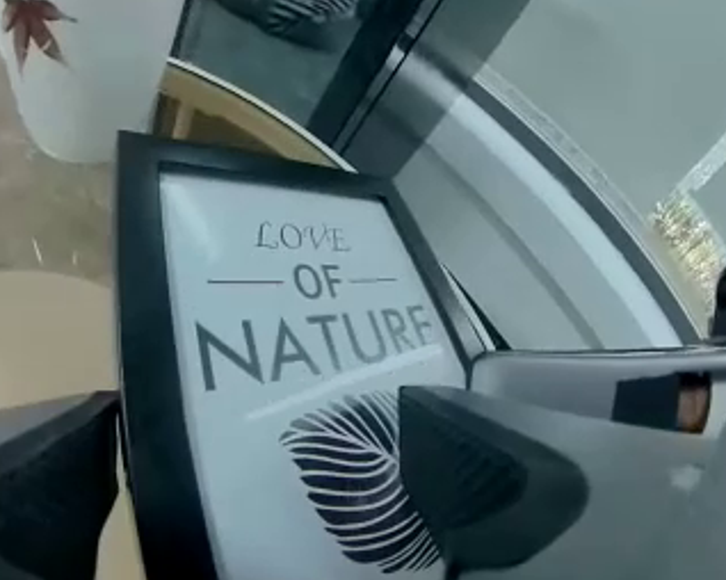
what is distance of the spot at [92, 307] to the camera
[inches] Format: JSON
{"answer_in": 11.4}
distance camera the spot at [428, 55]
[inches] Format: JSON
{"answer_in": 14.4}
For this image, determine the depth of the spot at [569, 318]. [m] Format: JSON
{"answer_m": 0.791}
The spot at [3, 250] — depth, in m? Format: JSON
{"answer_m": 0.388}
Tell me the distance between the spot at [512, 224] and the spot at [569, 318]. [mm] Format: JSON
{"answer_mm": 249}
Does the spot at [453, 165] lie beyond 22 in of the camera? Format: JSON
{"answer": true}
